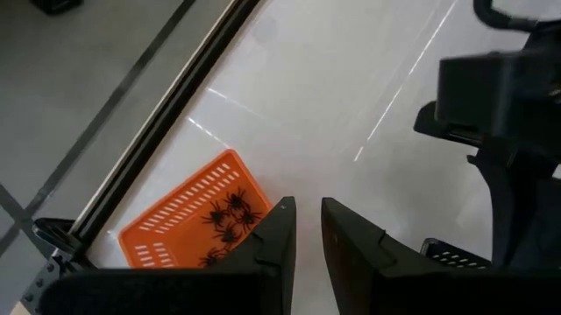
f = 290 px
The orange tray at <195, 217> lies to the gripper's left.
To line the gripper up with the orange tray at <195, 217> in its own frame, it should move 114 millimeters to the left and 122 millimeters down.
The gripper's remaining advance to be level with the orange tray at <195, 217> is 194 millimeters.
